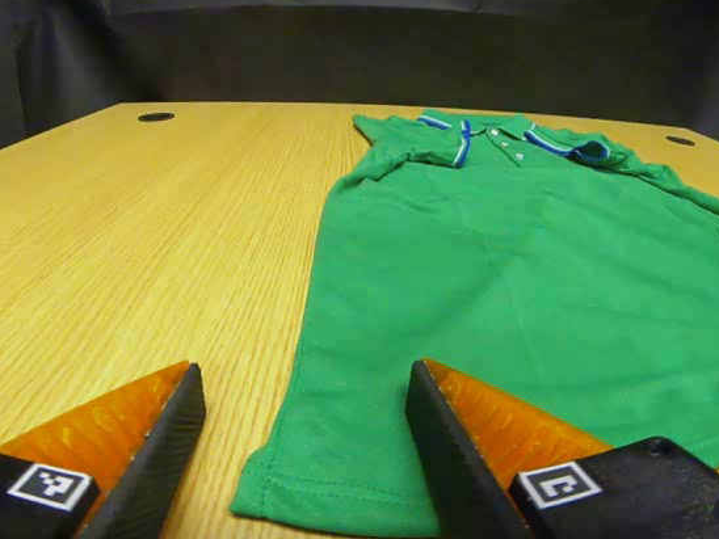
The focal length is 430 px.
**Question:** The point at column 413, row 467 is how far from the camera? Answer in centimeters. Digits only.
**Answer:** 13

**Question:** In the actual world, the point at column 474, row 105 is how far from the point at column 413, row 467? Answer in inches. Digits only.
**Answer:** 26

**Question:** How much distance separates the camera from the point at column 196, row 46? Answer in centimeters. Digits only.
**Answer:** 57

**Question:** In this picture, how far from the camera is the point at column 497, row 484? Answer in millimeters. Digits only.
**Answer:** 84

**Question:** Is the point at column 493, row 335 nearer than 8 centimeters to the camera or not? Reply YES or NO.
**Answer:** NO

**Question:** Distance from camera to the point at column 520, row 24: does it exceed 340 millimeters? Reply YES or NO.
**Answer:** YES

